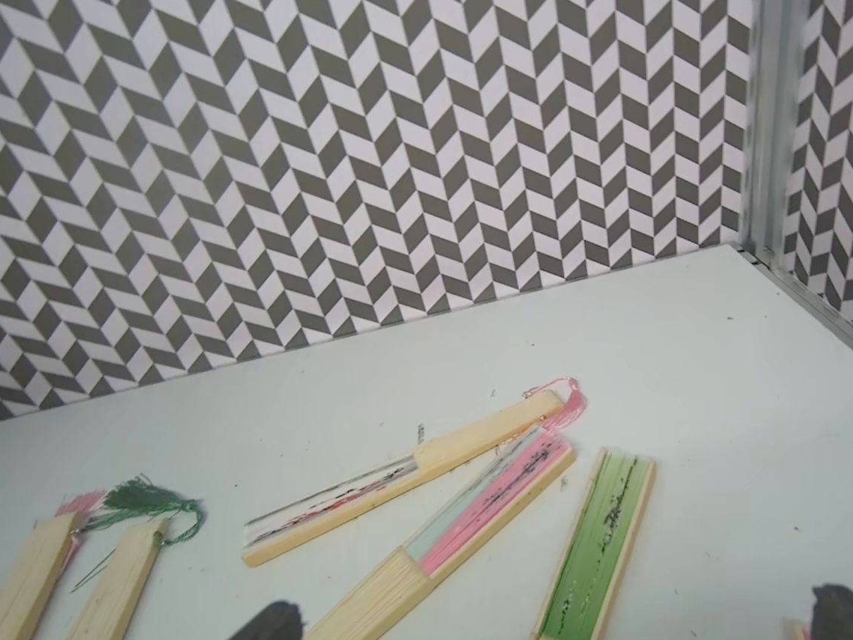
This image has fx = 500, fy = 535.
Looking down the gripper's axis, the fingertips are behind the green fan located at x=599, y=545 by 12.0 cm.
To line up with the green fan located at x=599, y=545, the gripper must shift right.
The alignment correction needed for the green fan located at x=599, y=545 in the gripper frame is 5.0 cm to the right and 11.9 cm down.
